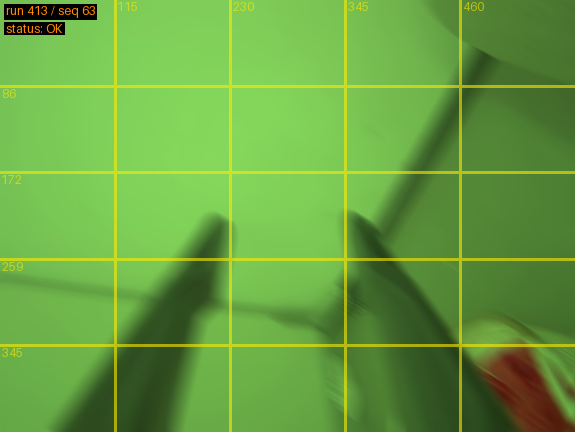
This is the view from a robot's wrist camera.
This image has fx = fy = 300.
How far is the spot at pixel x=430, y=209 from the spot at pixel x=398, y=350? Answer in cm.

74.2 cm

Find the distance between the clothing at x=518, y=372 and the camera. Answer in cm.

37.1 cm

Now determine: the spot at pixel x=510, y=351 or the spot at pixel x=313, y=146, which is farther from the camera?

The spot at pixel x=313, y=146

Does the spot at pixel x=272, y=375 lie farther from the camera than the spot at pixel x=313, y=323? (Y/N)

N

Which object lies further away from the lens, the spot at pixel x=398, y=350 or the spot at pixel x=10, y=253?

The spot at pixel x=10, y=253

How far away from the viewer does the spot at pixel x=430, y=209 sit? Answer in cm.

73.4 cm

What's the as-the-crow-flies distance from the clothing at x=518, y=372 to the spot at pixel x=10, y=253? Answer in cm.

116.5 cm

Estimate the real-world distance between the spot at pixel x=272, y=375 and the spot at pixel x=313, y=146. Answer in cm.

68.5 cm

